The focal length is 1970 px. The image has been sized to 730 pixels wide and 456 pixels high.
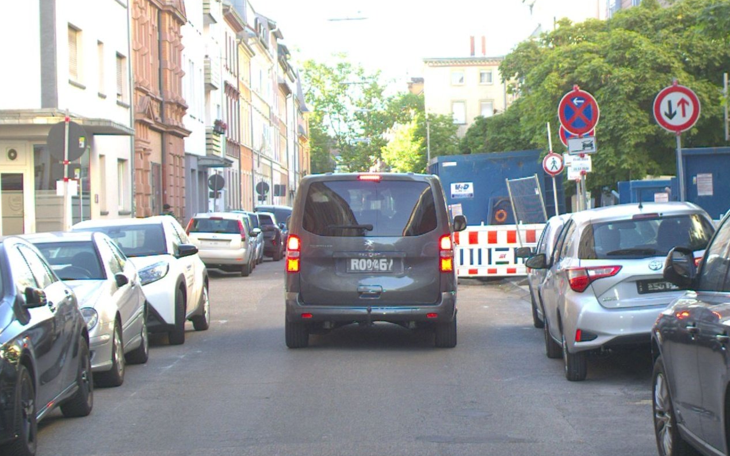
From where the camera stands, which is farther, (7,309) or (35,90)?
(35,90)

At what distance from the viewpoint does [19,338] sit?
40.1 ft

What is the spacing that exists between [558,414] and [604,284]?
2629 millimetres

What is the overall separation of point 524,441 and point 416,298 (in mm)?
7304

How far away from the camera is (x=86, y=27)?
43.9 m

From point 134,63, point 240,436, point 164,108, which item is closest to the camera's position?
point 240,436

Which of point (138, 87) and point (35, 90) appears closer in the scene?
point (35, 90)

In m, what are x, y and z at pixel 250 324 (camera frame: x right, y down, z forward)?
(-1.54, 1.28, 26.50)

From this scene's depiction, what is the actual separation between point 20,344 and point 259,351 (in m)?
9.05

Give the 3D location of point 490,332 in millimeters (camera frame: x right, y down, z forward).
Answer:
(1514, 1260, 23815)

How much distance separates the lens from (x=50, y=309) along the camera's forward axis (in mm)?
12923

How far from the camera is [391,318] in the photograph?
20255mm

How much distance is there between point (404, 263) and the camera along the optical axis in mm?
20285

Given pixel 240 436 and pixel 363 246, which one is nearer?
pixel 240 436

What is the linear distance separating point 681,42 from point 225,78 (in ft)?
140

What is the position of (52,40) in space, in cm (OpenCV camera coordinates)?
(-669, -399, 4239)

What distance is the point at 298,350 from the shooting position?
21019 millimetres

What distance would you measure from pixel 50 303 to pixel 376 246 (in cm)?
767

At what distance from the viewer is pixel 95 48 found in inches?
1822

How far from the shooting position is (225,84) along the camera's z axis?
79.2 m

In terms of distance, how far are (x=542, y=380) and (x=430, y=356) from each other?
2.63m

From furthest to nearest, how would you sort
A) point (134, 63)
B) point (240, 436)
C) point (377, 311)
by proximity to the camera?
1. point (134, 63)
2. point (377, 311)
3. point (240, 436)

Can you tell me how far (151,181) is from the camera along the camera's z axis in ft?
179
